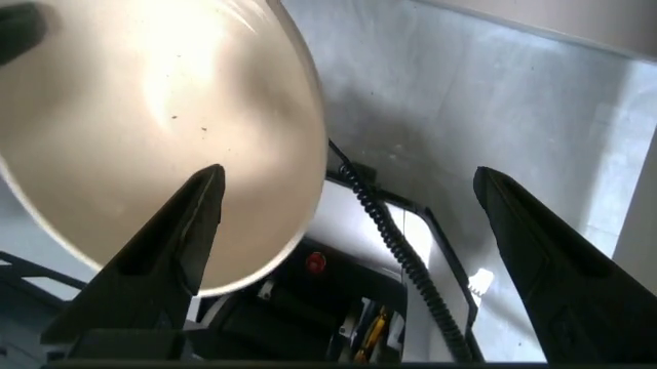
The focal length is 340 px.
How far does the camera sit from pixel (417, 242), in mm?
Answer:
456
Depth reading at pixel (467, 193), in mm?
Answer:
654
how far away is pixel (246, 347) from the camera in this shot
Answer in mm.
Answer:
426
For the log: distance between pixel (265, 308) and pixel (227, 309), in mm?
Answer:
63
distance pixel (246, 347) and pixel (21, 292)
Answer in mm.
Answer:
282
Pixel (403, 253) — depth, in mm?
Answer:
447
